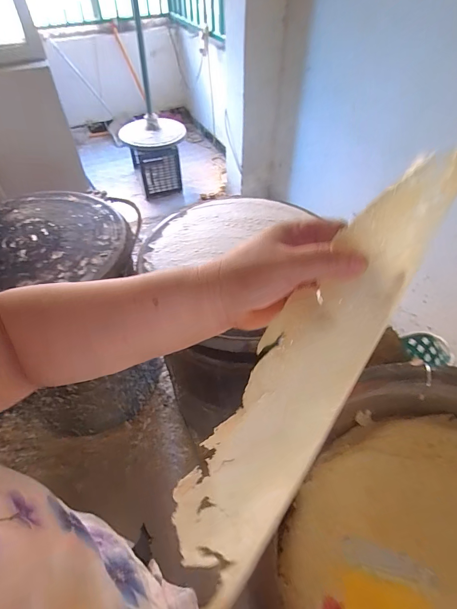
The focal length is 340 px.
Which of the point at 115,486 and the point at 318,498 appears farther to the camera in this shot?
the point at 115,486

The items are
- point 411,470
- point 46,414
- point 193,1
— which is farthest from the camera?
point 193,1

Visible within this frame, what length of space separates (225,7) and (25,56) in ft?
2.74

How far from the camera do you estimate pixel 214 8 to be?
5.013 feet

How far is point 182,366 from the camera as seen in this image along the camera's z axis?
1.12m

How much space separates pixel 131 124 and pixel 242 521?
244.0 centimetres

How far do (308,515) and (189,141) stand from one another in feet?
8.51

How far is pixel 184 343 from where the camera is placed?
0.28m

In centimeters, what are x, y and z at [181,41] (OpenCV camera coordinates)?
(-27.5, -152.4, 203.6)

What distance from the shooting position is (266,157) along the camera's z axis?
1.85m

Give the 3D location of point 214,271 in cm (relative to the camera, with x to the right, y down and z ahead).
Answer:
(-1.0, -2.3, 24.8)

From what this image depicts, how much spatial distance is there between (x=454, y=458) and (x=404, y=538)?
0.657 ft

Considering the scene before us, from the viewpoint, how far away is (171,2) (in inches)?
73.14

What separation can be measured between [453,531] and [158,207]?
2193mm

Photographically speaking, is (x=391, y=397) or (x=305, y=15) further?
(x=305, y=15)

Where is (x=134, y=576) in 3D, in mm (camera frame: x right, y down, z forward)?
(-84, 244, 303)

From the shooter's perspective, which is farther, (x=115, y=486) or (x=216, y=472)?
(x=115, y=486)

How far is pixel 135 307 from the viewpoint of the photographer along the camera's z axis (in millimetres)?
263

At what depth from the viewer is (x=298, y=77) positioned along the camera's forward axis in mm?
1467

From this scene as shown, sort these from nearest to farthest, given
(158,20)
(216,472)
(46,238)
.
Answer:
(216,472)
(46,238)
(158,20)

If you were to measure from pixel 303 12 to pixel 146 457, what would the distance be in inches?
67.20

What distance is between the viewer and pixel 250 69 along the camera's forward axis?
1.57 metres

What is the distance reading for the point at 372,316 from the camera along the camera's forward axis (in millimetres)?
237
